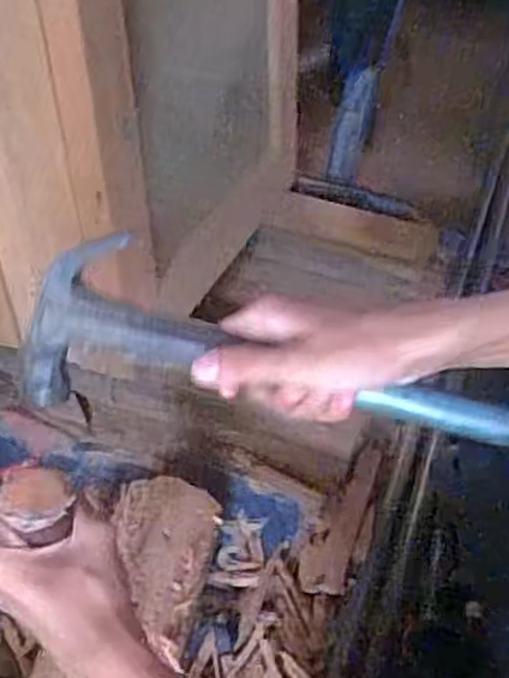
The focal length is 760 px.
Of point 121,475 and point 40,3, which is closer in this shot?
point 40,3

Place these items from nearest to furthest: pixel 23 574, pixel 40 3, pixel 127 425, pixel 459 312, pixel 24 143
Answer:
pixel 459 312
pixel 23 574
pixel 40 3
pixel 24 143
pixel 127 425

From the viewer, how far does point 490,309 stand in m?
0.41

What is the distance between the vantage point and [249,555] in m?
0.73

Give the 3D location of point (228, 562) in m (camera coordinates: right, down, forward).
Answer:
(-0.023, 0.219, 0.728)

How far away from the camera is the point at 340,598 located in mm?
672

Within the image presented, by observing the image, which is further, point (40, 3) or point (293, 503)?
point (293, 503)

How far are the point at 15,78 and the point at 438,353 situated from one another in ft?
1.48

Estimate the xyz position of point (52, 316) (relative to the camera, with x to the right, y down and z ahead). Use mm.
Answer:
(-110, -11, 429)

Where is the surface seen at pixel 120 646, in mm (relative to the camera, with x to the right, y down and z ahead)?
(-74, 174, 424)

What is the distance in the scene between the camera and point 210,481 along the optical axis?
789 mm

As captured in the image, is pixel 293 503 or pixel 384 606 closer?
pixel 384 606

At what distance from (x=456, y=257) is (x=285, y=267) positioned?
9.37 inches

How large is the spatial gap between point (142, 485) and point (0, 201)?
0.984 feet

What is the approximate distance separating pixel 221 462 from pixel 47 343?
0.40 m

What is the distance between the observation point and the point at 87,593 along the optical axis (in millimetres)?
444

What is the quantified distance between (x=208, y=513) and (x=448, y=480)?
235mm

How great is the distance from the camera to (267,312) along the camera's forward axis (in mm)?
417

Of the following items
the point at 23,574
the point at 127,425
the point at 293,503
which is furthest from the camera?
the point at 127,425

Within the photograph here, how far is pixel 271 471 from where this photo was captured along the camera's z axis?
0.80 meters

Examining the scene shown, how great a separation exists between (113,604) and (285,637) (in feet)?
0.82

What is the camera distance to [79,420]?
86.1 cm

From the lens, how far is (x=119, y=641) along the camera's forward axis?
0.43 m
